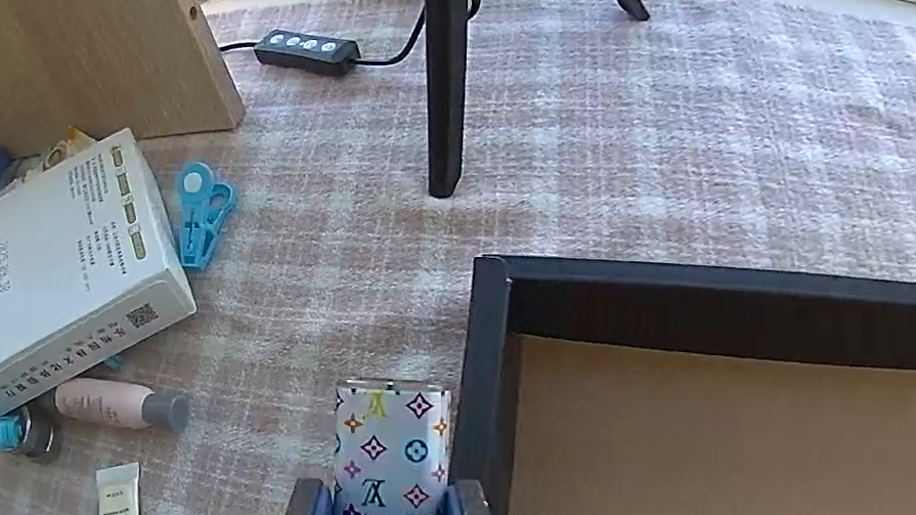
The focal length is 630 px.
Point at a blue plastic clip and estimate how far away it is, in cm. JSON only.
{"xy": [206, 198], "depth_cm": 29.2}
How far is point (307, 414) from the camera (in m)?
0.262
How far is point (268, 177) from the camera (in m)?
0.316
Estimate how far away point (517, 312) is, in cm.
22.4
